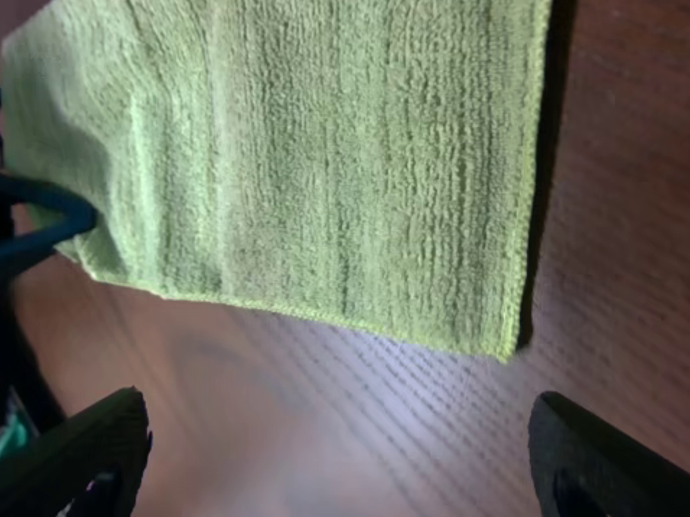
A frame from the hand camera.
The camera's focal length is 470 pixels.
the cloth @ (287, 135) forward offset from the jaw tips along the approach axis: 0.110 m
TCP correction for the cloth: left by 0.018 m, then up by 0.038 m
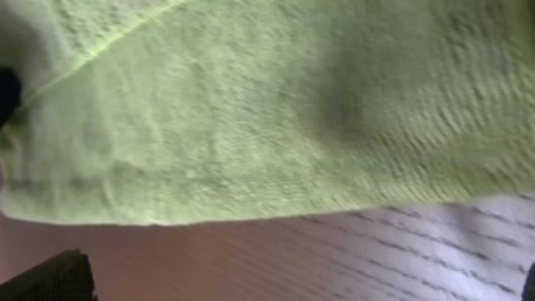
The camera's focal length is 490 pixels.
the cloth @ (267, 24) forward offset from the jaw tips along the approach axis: 0.059 m
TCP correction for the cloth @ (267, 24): left by 0.010 m, then up by 0.038 m
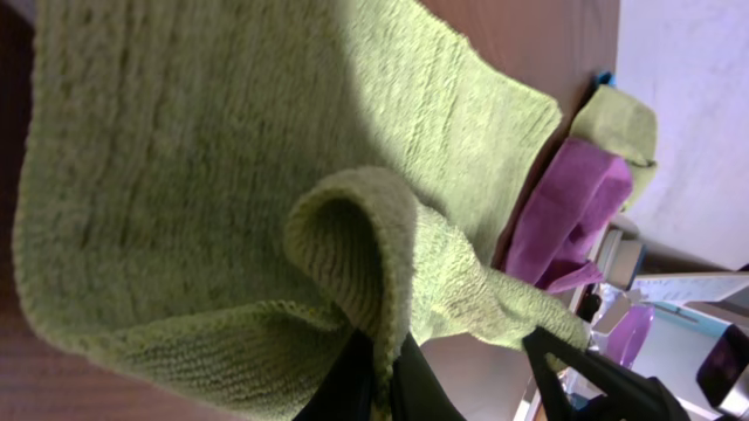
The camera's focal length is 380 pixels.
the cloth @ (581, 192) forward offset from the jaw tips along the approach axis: 0.259 m
